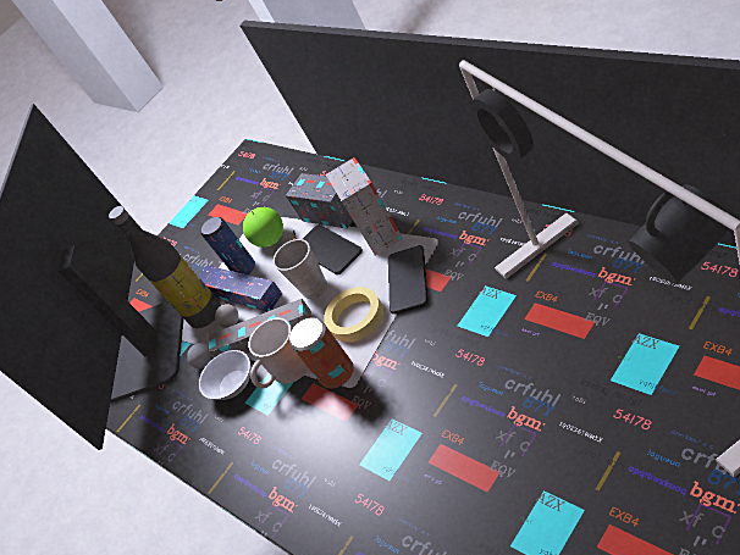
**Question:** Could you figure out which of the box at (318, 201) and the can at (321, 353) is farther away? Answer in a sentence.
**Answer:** Of the two, the box at (318, 201) and the can at (321, 353), the farther is the box.

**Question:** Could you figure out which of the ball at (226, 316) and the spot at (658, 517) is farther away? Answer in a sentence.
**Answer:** Of the two, the ball at (226, 316) and the spot at (658, 517), the farther is the ball at (226, 316).

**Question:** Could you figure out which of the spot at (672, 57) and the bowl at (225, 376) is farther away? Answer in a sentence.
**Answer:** Of the two, the spot at (672, 57) and the bowl at (225, 376), the farther is the bowl at (225, 376).

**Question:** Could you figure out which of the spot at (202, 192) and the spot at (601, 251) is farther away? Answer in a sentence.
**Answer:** Of the two, the spot at (202, 192) and the spot at (601, 251), the farther is the spot at (202, 192).

